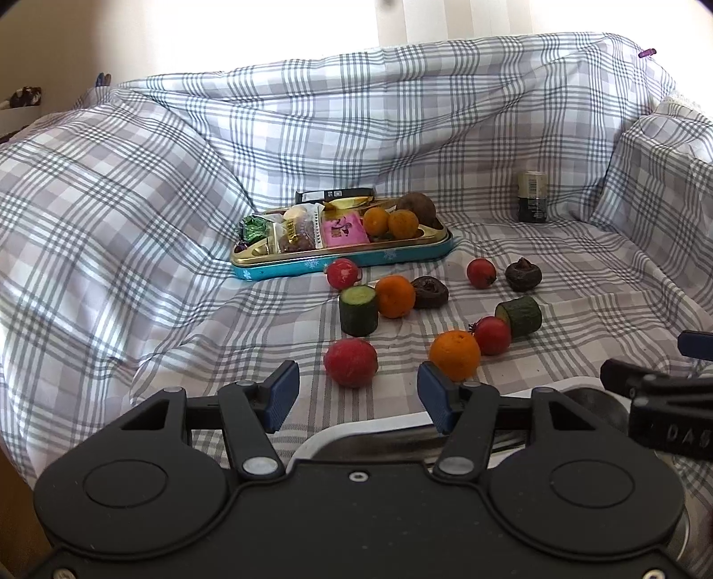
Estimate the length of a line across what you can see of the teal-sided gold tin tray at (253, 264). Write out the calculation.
Actual size ≈ 29.3 cm
Edges: (231, 263), (452, 237)
Size in pixels = √((452 − 231)² + (263 − 237)²) = 223 px
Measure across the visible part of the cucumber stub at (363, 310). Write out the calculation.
Actual size ≈ 3.5 cm
Edges: (339, 312), (377, 310)
Size in pixels = √((377 − 339)² + (312 − 310)²) = 38 px
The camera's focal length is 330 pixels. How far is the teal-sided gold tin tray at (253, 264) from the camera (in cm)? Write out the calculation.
Depth = focal length × actual size ÷ size in pixels = 330 × 29.3 ÷ 223 = 43.4 cm
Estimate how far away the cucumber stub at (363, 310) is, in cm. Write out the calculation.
Depth = focal length × actual size ÷ size in pixels = 330 × 3.5 ÷ 38 = 30.4 cm
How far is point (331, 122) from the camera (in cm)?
50.5
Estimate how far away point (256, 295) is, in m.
0.372
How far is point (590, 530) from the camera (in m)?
0.035
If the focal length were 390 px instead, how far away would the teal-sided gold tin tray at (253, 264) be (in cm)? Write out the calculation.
Depth = focal length × actual size ÷ size in pixels = 390 × 29.3 ÷ 223 = 51.2 cm
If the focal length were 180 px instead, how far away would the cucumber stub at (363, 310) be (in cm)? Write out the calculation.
Depth = focal length × actual size ÷ size in pixels = 180 × 3.5 ÷ 38 = 16.6 cm
